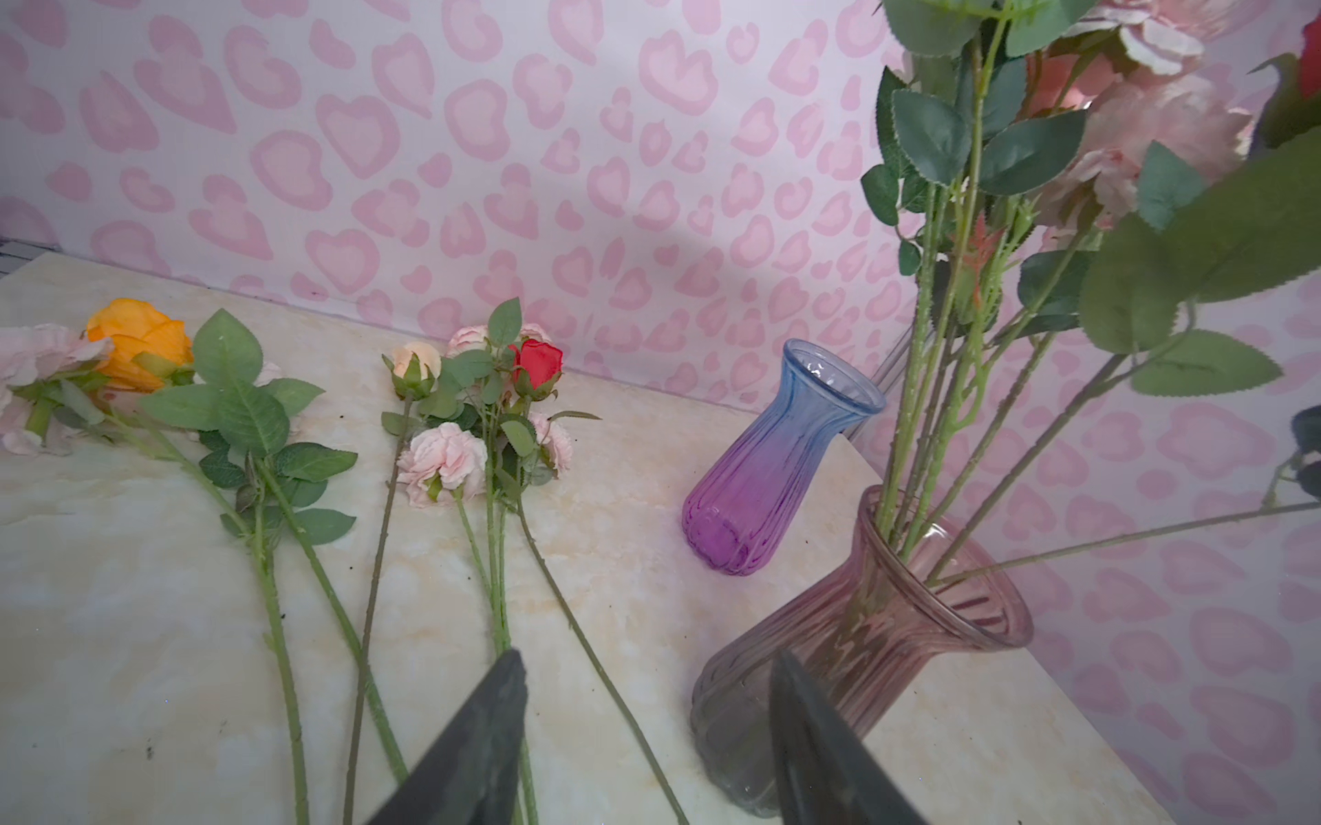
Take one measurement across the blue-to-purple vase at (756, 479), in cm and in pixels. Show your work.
Real size ~ 23.1 cm
Endpoints: (699, 556), (845, 361)
Size in pixels = sqrt((845 - 699)**2 + (556 - 361)**2) = 244 px
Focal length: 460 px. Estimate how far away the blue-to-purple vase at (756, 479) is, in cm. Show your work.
Depth = focal length * real size / size in pixels = 460 * 23.1 / 244 = 43.5 cm
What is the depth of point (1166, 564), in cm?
57.0
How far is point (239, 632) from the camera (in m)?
0.28
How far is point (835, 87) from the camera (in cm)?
59.1
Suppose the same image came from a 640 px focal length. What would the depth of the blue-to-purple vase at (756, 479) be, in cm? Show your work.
Depth = focal length * real size / size in pixels = 640 * 23.1 / 244 = 60.6 cm
